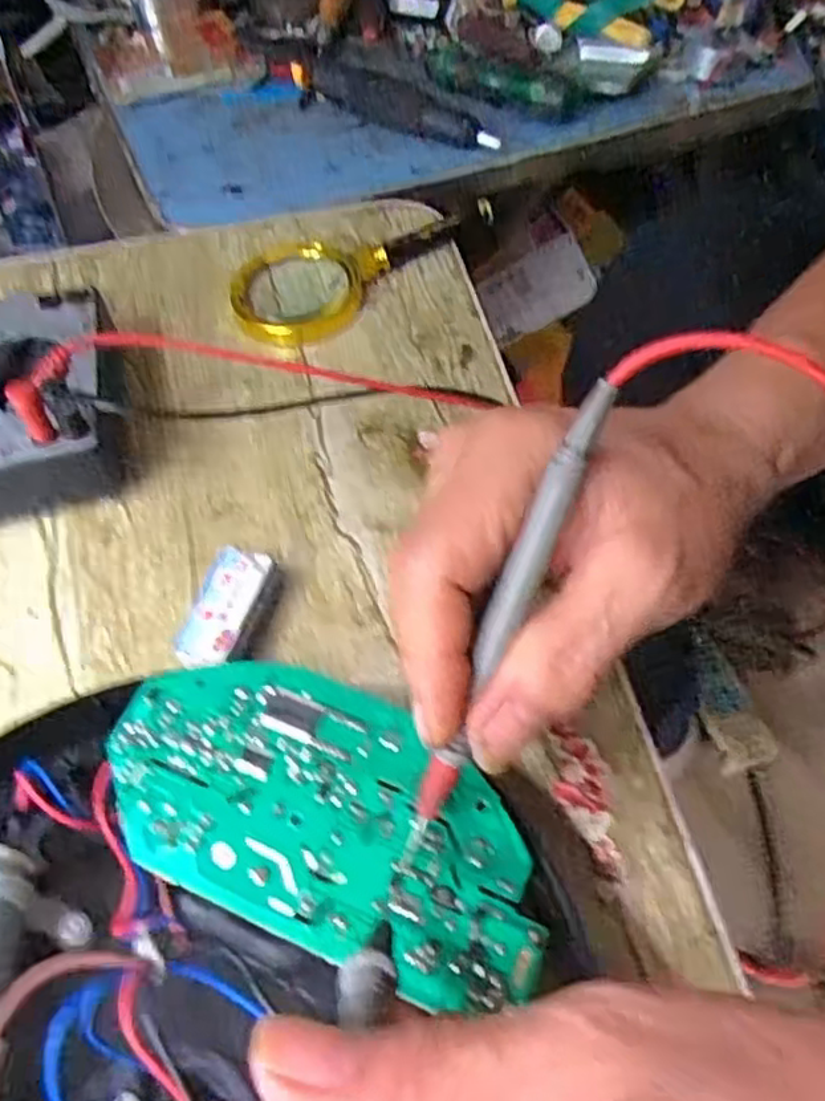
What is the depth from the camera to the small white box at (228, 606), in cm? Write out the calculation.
Edges: (256, 552), (203, 666)
Physical span parallel to the image plane ≈ 4.9 cm
Span in the image = √((256 − 203)² + (666 − 552)²) = 126 px
Focal length ≈ 830 px
Depth = focal length × physical span / span in the image = 830 × 4.9 / 126 = 32.3 cm
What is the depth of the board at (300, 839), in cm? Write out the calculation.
Edges: (115, 723), (546, 938)
Physical span parallel to the image plane ≈ 14.7 cm
Span in the image = √((546 − 115)² + (938 − 723)²) = 482 px
Depth = focal length × physical span / span in the image = 830 × 14.7 / 482 = 25.3 cm
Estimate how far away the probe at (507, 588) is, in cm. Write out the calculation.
Edges: (608, 377), (406, 846)
Physical span parallel to the image plane ≈ 14.0 cm
Span in the image = √((608 − 406)² + (846 − 377)²) = 511 px
Depth = focal length × physical span / span in the image = 830 × 14.0 / 511 = 22.7 cm
